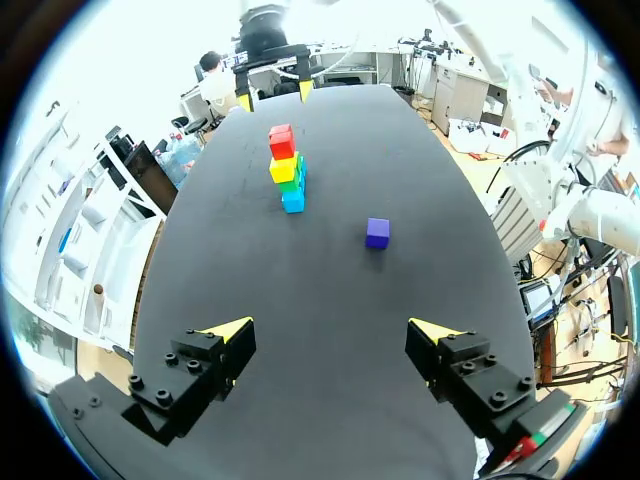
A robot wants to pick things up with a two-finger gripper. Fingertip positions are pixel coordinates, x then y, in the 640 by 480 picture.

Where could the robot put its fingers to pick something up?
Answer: [[359, 235], [394, 239]]

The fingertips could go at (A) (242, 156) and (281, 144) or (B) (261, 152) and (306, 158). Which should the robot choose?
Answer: B

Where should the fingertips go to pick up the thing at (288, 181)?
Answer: [[266, 154], [301, 147]]

